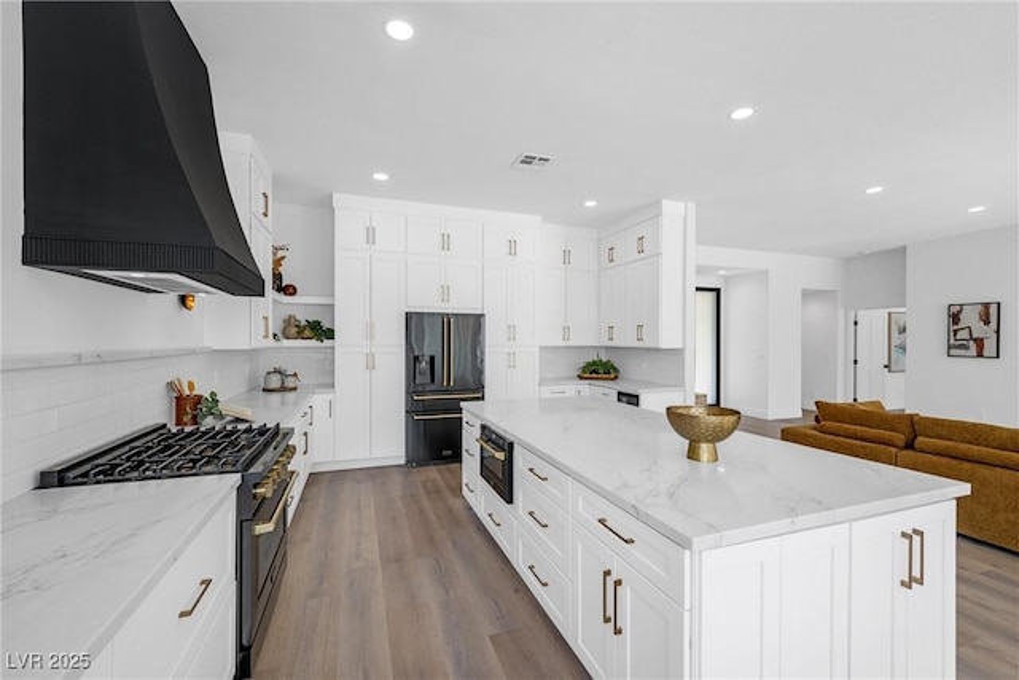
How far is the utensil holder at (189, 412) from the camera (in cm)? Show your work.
Endpoints: (188, 394), (188, 426)
True span ≈ 18.6 cm
Apparent span = 426 − 394 = 32 px
Focal length ≈ 450 px
Depth = focal length × true span ÷ apparent span = 450 × 18.6 ÷ 32 = 261.6 cm
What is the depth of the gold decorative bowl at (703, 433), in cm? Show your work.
Endpoints: (665, 417), (741, 417)
True span ≈ 28.8 cm
Apparent span = 741 − 665 = 76 px
Depth = focal length × true span ÷ apparent span = 450 × 28.8 ÷ 76 = 170.5 cm
